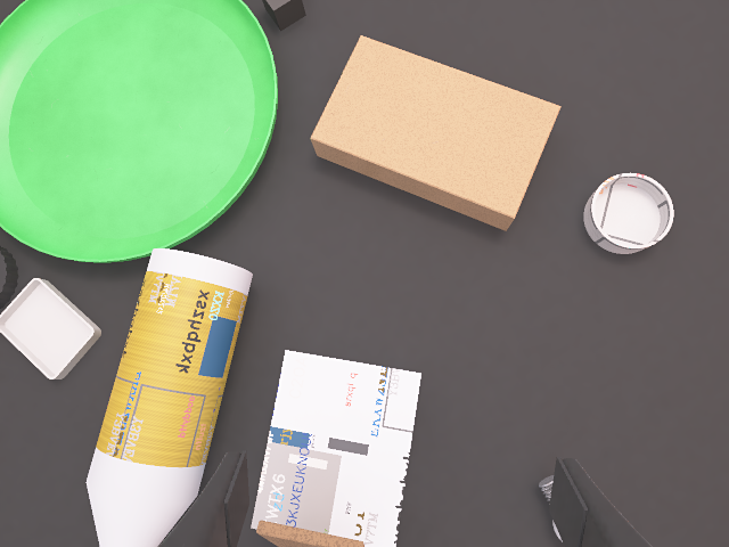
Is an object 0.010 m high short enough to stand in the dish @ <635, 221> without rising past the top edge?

yes

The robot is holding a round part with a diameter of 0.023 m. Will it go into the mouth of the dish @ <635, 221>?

yes

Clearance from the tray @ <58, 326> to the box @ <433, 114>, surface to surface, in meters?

roughly 0.203 m

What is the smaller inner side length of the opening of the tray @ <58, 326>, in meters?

roughly 0.043 m

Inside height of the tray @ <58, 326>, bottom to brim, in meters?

roughly 0.008 m

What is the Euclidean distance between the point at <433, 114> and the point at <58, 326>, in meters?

roughly 0.309 m

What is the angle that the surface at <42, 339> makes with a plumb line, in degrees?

roughly 90°

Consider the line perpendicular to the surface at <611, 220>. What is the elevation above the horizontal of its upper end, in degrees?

roughly 90°

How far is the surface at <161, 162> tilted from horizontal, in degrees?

roughly 0°

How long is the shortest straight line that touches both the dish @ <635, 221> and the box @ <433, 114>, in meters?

roughly 0.043 m

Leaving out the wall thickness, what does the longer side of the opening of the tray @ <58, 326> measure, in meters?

roughly 0.062 m

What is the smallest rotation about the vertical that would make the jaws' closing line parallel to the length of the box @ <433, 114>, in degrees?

roughly 23°

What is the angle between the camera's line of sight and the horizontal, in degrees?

roughly 78°

